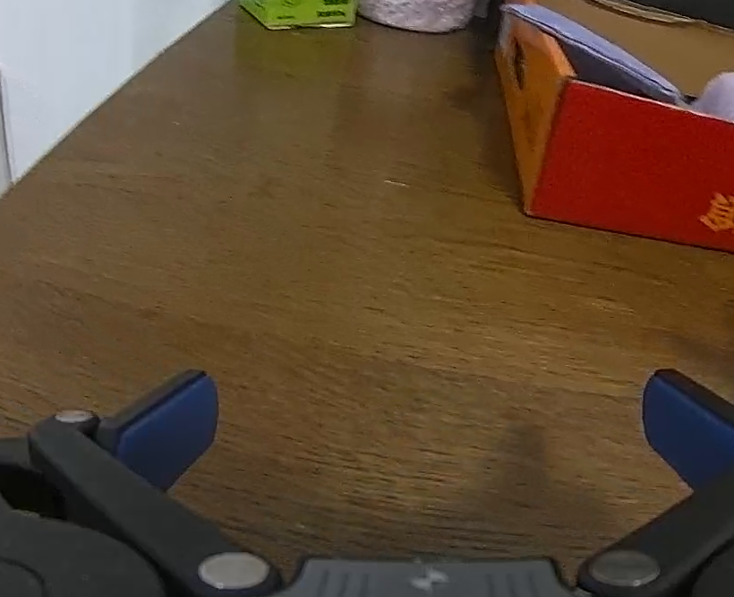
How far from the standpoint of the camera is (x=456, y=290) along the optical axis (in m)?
0.26

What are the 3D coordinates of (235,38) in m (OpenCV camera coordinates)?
(-0.095, -0.178, 0.435)

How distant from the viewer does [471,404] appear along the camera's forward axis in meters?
0.22

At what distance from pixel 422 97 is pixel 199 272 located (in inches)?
8.35

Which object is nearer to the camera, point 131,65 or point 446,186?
point 446,186

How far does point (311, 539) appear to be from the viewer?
0.17 meters

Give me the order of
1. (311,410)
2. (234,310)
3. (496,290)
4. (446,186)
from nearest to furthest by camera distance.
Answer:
(311,410)
(234,310)
(496,290)
(446,186)

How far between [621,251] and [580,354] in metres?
0.08

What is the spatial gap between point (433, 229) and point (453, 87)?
0.17m

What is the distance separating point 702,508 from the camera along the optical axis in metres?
0.07

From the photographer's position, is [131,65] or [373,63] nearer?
[373,63]

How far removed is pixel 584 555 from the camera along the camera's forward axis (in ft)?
0.57

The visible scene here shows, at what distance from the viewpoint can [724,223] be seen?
0.29m

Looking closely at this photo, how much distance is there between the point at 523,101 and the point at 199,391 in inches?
10.38

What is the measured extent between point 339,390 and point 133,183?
14.3 cm

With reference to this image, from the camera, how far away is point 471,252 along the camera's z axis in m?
0.28

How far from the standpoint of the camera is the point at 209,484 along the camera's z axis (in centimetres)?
18.0

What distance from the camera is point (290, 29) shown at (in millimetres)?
460

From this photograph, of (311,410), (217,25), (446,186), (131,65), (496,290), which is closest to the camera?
(311,410)

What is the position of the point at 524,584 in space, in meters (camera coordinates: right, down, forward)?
(0.015, 0.028, 0.060)

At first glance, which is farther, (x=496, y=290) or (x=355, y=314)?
(x=496, y=290)

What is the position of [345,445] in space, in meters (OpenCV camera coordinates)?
(-0.007, 0.044, 0.197)

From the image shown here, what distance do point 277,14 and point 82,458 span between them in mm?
428
